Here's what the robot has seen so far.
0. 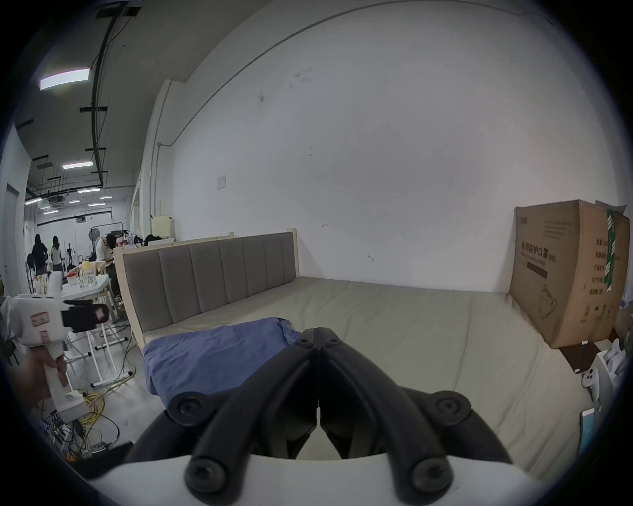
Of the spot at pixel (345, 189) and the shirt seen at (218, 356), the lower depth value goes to the shirt seen at (218, 356).
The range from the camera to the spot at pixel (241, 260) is 1026 millimeters.
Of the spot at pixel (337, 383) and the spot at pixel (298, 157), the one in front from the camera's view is the spot at pixel (337, 383).
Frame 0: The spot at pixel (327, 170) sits 1256 millimeters from the camera.
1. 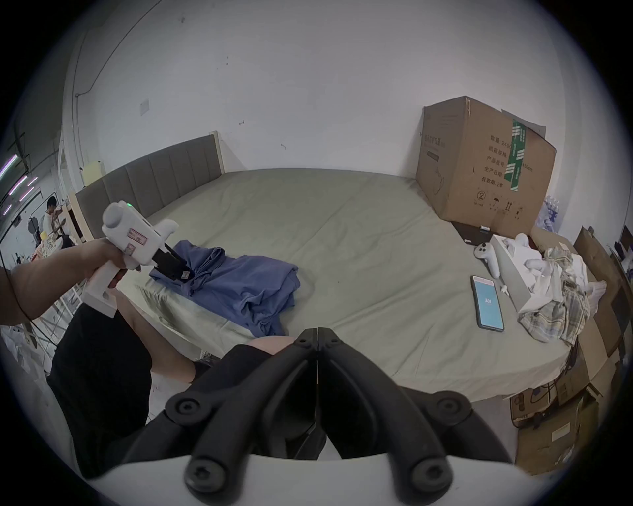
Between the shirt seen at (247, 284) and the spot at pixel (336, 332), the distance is 182 millimeters.
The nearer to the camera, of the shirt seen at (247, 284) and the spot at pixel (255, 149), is the shirt seen at (247, 284).
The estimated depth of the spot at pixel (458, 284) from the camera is 374 millimeters.
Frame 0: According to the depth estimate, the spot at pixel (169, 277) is 674 millimeters from the camera.
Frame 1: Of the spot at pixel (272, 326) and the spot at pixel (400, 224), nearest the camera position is the spot at pixel (272, 326).
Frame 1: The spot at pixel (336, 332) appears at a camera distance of 310 millimeters.
